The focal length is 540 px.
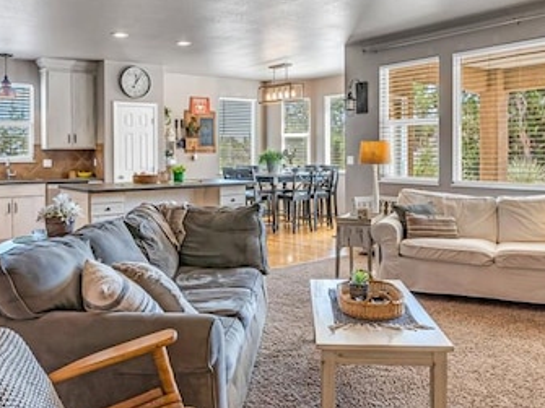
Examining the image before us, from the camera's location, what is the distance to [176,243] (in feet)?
11.5

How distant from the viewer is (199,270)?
3.40 m

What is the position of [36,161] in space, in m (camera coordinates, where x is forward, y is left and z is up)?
(7.72, 3.40, 0.62)

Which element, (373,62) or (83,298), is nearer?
(83,298)

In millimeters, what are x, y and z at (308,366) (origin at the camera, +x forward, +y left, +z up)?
(3070, -197, -888)

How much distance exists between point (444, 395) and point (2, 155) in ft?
22.8

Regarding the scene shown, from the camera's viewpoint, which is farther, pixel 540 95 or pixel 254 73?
pixel 254 73

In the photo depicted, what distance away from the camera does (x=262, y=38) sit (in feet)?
20.4

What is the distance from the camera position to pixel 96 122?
7.93 metres

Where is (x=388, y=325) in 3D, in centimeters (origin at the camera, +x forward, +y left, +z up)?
(251, -52, -55)

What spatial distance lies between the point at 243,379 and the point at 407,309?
2.94 ft

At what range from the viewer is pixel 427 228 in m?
4.54

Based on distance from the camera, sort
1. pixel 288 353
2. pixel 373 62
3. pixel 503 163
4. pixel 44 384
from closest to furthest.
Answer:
pixel 44 384
pixel 288 353
pixel 503 163
pixel 373 62

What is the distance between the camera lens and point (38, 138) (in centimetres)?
770

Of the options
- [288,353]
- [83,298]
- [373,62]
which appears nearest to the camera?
[83,298]

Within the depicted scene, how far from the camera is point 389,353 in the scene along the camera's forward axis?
7.56 feet

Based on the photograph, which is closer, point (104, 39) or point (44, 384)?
point (44, 384)

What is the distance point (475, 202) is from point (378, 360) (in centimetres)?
287

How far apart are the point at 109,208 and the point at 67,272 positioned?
3.48 meters

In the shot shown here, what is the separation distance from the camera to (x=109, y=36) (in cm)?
611

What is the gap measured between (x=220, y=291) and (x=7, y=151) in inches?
231

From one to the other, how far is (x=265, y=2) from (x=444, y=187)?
2801 mm

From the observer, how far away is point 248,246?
3518mm
